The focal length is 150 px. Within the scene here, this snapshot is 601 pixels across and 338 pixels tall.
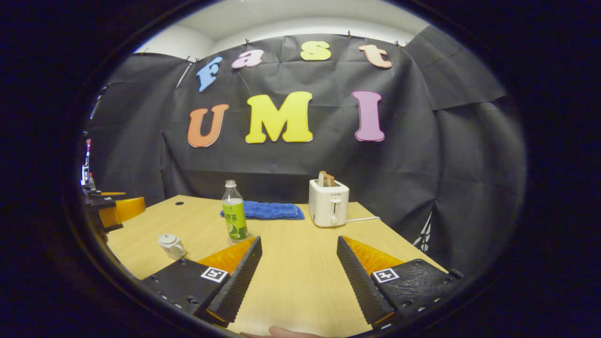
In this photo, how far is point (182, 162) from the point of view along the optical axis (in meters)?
0.824

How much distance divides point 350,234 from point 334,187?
199mm

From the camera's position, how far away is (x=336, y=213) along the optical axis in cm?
50.2

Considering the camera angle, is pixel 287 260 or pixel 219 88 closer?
pixel 287 260

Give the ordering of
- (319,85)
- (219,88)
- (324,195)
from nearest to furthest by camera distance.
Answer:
(324,195) < (319,85) < (219,88)

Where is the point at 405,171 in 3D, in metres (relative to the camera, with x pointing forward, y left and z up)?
(0.633, -0.524, 0.008)

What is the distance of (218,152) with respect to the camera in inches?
31.36

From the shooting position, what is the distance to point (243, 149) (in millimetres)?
776

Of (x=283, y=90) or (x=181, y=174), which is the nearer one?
(x=283, y=90)

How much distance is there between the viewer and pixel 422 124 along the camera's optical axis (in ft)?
1.888

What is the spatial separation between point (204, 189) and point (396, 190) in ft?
3.671

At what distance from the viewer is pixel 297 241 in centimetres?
42.7

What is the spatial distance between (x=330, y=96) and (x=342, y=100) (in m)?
0.067

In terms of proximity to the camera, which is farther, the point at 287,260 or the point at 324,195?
the point at 324,195

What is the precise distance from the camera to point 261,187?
0.776 meters

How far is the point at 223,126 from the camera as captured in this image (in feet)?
2.593

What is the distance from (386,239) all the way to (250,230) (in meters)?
0.468

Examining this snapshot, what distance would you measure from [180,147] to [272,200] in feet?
2.697

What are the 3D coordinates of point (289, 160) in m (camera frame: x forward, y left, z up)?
(0.745, 0.059, 0.071)

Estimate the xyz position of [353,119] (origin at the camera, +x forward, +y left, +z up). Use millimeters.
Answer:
(660, -248, 296)

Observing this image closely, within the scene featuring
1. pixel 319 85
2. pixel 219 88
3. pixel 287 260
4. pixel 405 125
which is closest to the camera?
pixel 287 260

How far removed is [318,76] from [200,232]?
1.016 meters

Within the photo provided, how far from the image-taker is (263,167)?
0.765 metres
